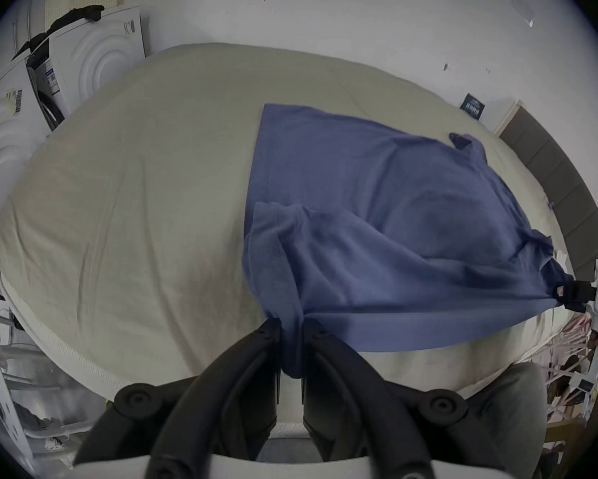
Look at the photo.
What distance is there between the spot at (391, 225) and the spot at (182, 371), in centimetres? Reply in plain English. Looks like 23.7 centimetres.
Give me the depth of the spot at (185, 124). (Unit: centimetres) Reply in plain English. Maybe 24.9 centimetres.
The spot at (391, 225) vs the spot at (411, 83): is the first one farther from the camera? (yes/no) No
